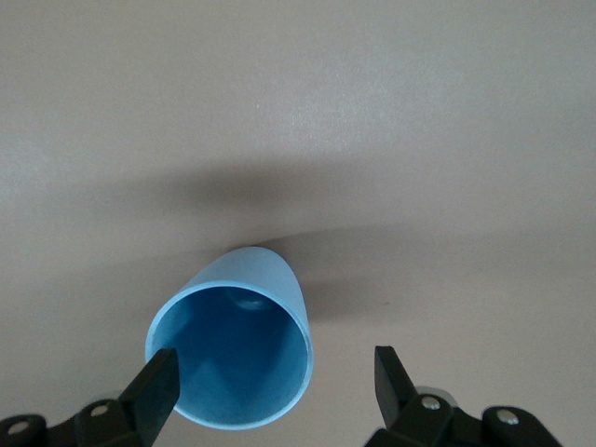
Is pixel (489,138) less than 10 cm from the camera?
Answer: nope
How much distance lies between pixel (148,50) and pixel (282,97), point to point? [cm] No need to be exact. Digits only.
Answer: 9
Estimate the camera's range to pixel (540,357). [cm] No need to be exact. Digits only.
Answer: 28
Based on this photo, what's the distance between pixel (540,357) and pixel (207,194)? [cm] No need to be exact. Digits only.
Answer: 29
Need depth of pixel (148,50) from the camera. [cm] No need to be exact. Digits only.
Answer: 23
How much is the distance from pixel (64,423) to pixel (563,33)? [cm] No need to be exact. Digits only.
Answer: 33
